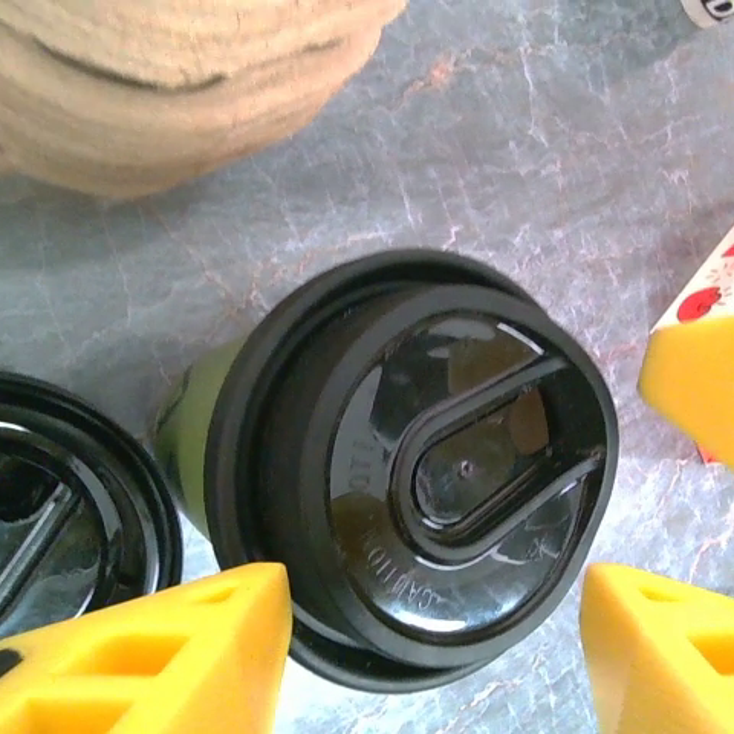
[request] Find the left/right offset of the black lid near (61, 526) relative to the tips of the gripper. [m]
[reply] 0.090 left
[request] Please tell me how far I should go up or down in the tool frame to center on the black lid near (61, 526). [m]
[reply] 0.026 down
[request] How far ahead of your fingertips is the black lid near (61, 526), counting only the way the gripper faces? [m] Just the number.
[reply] 0.043
